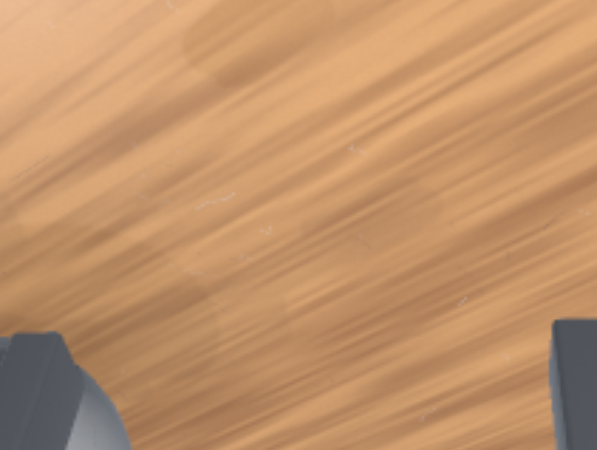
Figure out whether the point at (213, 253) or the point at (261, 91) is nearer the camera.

the point at (261, 91)

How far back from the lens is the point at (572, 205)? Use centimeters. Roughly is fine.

~17 cm

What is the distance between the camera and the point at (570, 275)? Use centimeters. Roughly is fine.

~18 cm

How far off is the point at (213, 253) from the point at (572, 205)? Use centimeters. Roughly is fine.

~7 cm

